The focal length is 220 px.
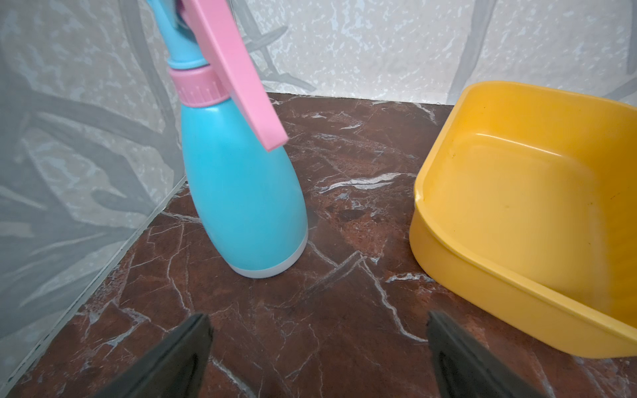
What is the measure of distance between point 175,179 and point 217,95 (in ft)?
0.95

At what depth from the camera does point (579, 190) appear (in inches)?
8.94

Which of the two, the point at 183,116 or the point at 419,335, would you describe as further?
the point at 419,335

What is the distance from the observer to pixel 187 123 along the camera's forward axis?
118mm

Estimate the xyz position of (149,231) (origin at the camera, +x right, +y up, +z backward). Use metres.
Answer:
(-0.175, -0.033, -0.233)

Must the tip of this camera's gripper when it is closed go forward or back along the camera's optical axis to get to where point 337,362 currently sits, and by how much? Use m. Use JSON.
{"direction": "forward", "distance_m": 0.059}

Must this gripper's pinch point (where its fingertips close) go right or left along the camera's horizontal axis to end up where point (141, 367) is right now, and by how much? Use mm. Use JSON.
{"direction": "left", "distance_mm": 52}

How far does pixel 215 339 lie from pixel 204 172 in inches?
4.71

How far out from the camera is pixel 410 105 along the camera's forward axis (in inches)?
14.29

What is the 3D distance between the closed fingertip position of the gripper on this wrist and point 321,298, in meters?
0.09

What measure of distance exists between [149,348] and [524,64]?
54.5cm

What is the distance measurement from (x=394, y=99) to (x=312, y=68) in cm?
15.8

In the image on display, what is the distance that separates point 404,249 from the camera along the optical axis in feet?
0.67

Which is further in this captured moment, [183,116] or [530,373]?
[530,373]

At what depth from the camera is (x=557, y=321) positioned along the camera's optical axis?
12.3 centimetres

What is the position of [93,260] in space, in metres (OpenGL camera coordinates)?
(-0.254, -0.067, -0.253)

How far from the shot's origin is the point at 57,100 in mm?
209

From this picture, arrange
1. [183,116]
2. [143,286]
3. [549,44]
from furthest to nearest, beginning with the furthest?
1. [549,44]
2. [143,286]
3. [183,116]

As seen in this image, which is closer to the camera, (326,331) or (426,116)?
(326,331)

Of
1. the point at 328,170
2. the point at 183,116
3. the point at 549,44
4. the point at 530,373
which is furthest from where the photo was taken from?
the point at 549,44

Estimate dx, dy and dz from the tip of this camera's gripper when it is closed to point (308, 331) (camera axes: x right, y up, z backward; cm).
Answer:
(-0.6, -4.3, -7.2)

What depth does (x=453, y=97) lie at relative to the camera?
0.38 m

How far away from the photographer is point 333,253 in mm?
206

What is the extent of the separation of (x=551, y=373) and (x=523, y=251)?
0.270ft

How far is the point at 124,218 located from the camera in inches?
11.03

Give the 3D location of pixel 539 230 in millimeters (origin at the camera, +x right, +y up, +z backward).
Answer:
(203, -28, -203)

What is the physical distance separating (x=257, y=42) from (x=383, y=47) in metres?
0.22
